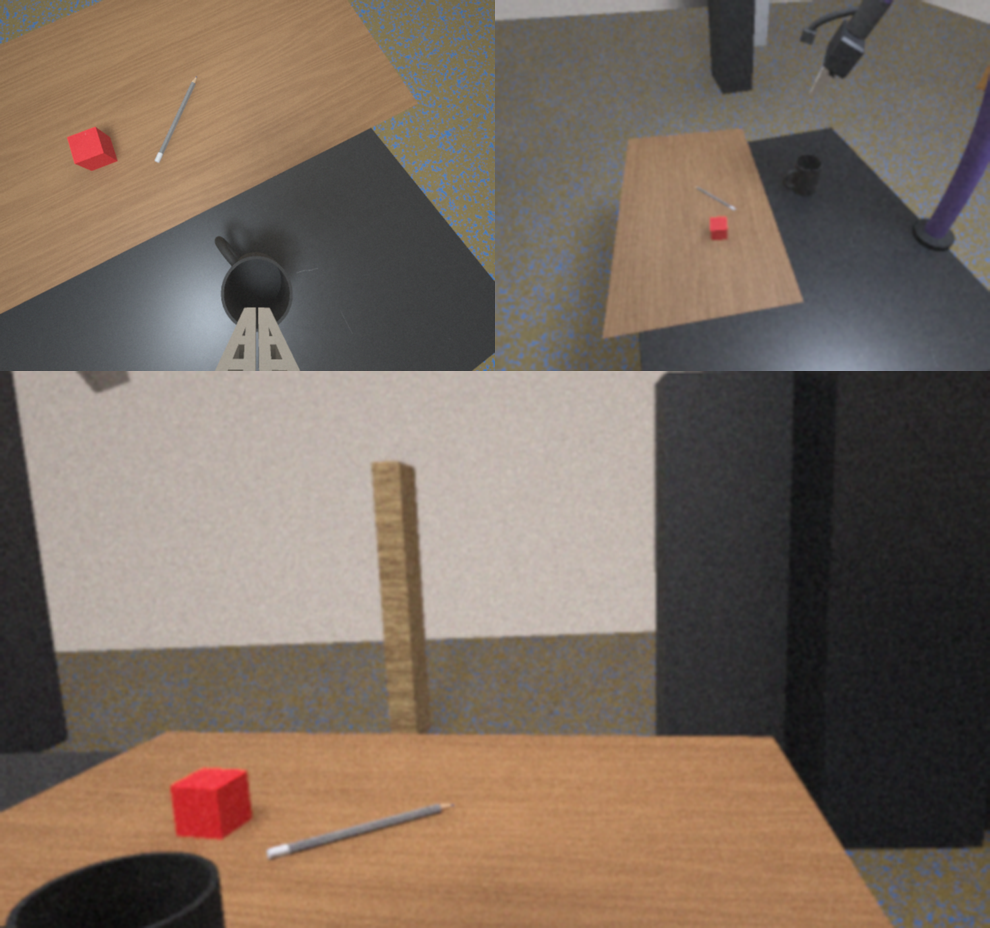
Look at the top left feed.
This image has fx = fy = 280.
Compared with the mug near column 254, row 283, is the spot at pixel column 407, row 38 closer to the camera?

Nope

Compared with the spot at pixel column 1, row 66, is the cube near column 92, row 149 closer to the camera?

Yep

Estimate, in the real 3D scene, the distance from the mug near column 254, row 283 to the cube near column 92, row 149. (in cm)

27.6 cm

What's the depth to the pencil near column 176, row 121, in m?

0.406 m

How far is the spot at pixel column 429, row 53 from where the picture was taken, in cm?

109.2 cm

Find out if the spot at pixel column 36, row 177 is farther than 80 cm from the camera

Nope

